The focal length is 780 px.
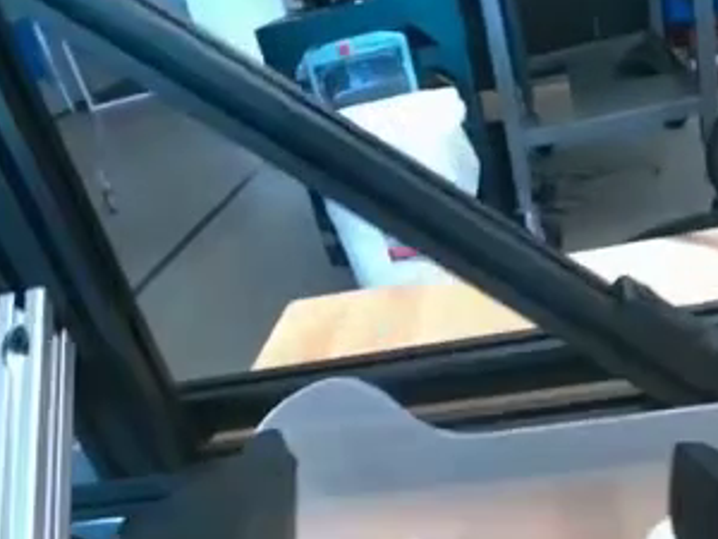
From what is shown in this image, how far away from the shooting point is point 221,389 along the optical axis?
1.155ft

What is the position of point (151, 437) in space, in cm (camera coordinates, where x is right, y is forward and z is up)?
(-8.2, 31.3, -6.8)

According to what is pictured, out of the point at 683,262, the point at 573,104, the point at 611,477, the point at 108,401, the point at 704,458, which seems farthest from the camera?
the point at 573,104

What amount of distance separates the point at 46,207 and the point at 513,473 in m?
0.183

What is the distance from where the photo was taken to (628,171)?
2777mm

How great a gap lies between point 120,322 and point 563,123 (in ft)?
7.325

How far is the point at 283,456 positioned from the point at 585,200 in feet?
8.775

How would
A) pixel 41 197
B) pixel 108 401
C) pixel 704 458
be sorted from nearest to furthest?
pixel 704 458, pixel 41 197, pixel 108 401

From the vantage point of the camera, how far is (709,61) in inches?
85.42

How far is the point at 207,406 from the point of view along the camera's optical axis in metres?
0.344

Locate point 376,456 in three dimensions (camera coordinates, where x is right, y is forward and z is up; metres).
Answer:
(0.005, 0.209, -0.051)

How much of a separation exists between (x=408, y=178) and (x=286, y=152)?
3.8cm

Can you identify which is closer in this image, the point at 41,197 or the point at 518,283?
the point at 518,283

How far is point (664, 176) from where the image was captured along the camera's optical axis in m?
2.629

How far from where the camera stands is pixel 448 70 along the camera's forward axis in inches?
86.77

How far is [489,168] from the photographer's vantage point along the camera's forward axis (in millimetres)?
2370

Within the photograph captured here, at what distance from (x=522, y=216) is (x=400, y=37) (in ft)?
2.261

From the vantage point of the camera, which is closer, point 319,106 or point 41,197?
point 319,106

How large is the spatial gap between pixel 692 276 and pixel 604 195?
7.787 feet

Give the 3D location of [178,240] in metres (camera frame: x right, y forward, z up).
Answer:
(-0.680, 3.032, 0.103)

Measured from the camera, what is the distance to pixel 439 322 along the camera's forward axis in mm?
400

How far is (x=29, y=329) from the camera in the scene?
28.5 centimetres

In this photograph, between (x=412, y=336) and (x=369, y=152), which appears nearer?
(x=369, y=152)
